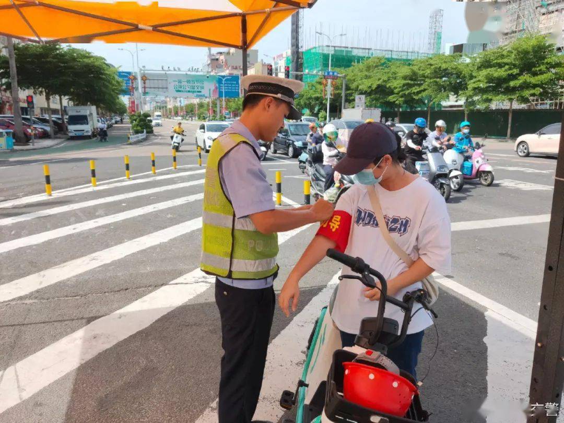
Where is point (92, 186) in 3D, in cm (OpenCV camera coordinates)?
(-525, -69, 1187)

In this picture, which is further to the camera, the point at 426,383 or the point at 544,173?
the point at 544,173

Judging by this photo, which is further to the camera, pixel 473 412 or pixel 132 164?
pixel 132 164

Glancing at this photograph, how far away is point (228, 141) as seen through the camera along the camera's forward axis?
210 cm

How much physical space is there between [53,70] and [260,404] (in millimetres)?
39149

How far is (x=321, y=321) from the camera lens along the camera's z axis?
2.33 meters

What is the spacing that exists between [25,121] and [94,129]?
673cm

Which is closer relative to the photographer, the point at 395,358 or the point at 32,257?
the point at 395,358

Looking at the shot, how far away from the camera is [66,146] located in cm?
2952

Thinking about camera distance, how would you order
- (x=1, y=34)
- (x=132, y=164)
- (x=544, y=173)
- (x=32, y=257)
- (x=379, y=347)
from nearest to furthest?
(x=379, y=347), (x=1, y=34), (x=32, y=257), (x=544, y=173), (x=132, y=164)

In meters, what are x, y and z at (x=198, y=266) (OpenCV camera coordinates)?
(-1.15, 0.75, 5.88)

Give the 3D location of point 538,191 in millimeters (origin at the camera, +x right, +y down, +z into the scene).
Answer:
(6732, -515, 11250)

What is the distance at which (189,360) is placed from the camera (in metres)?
3.51

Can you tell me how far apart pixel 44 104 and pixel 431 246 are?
79118mm

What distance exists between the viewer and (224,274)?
2.22 metres

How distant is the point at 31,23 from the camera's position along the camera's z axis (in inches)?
189

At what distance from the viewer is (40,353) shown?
12.0 ft

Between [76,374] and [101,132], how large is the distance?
33.7 meters

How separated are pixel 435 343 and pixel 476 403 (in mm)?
1513

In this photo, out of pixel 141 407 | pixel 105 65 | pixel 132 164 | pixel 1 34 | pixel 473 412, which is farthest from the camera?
pixel 105 65

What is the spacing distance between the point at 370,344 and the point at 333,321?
56 centimetres

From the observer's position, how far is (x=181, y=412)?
289 centimetres

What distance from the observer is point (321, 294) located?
491cm
